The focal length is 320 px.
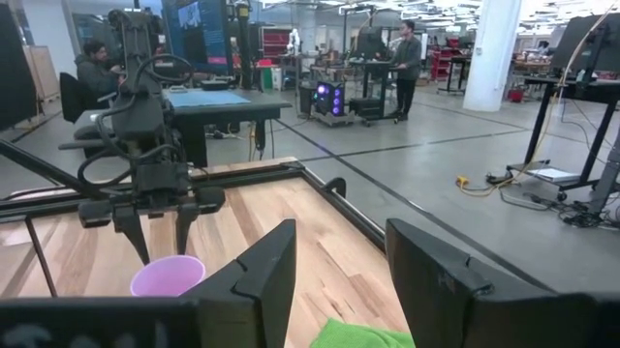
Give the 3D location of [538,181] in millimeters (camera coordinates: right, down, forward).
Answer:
(2257, 55, 3086)

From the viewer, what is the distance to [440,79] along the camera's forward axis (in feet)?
19.297

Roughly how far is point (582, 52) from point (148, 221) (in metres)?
3.308

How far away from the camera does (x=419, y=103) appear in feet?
20.330

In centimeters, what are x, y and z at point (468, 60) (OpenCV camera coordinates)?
(279.7, -204.8, 552.9)

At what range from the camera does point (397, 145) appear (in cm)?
412.6

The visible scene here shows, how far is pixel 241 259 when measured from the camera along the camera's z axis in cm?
7.5

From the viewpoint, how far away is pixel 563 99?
8.805 feet

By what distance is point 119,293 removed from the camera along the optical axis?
1.583 feet

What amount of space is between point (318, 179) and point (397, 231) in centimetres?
77.3

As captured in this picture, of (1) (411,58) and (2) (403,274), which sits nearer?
(2) (403,274)

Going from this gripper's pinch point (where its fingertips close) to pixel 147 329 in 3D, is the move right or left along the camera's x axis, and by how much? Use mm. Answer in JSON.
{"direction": "left", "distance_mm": 29}

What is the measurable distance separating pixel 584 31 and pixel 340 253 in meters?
3.170

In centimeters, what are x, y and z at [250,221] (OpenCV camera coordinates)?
(-13.1, 10.1, 68.8)

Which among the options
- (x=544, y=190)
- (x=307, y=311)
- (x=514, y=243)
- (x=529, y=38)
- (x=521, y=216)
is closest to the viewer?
(x=307, y=311)

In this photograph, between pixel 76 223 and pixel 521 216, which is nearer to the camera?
pixel 76 223

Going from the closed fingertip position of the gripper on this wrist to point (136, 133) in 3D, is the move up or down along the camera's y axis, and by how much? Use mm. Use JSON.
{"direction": "up", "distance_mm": 72}

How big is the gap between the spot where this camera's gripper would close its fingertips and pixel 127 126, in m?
0.381

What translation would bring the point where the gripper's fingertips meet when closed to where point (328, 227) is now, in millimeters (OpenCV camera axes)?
(28, 92, 562)

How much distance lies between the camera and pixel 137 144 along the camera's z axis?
0.416m

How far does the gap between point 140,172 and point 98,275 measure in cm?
24.4

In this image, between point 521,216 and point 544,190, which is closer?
point 521,216

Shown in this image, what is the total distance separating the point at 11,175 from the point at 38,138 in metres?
1.146

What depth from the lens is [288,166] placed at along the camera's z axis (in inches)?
37.65

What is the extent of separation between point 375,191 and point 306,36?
12.054 feet

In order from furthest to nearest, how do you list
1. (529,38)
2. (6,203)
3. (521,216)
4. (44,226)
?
1. (529,38)
2. (521,216)
3. (6,203)
4. (44,226)

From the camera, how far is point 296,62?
532.3 cm
